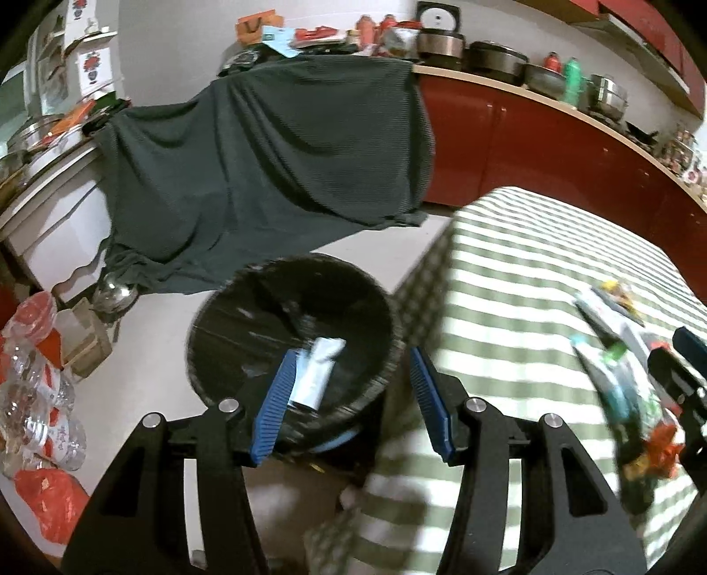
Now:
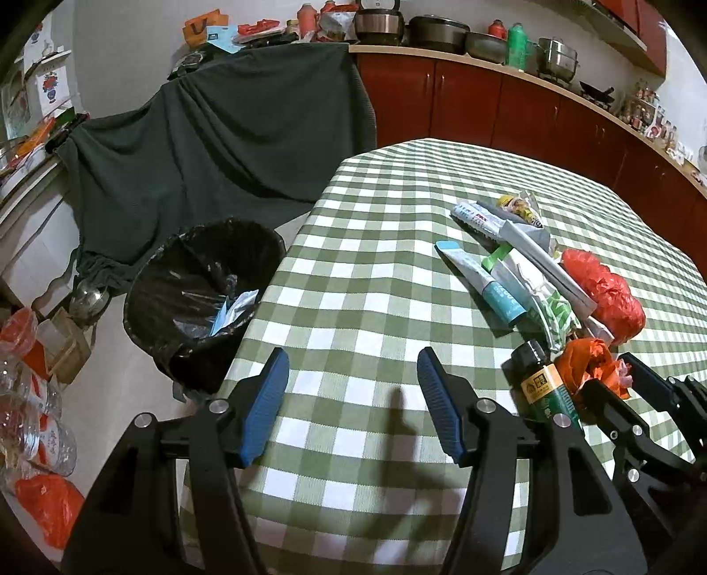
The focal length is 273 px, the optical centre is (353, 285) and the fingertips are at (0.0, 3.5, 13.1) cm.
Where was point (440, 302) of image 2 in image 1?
[578, 402]
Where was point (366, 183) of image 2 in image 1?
[490, 251]
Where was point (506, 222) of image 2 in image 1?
[623, 321]
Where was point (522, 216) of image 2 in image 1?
[628, 310]
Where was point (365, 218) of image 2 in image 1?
[505, 301]
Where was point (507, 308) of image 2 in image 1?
[622, 409]
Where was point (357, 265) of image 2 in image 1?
[515, 364]
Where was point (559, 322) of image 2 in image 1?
[651, 417]
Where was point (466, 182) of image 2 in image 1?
[571, 257]
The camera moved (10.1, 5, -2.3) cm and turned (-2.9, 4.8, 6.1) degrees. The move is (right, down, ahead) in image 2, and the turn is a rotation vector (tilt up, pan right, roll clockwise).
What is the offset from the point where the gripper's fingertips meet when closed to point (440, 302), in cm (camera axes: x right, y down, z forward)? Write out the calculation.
Match in image 1: (578, 402)
Lens distortion: too large to triangulate
Depth by eye ≈ 17.4 cm
Right of the camera ≈ 5.7 cm
Down from the camera ≈ 1.1 cm
From the fingertips = (right, down, depth) - fingertips = (5.7, 1.1, 17.4) - (0.0, 3.5, 13.1) = (5.7, -2.4, 4.3) cm
Between the fingers? no
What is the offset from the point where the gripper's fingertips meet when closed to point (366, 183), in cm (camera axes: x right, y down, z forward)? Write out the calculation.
Match in image 1: (490, 251)
Lens distortion: too large to triangulate
Depth by eye ≈ 28.1 cm
Right of the camera ≈ 1.3 cm
Down from the camera ≈ -11.0 cm
From the fingertips = (right, down, depth) - fingertips = (1.3, -11.0, 28.1) - (0.0, 3.5, 13.1) = (1.3, -14.5, 15.0) cm
Between the fingers? no
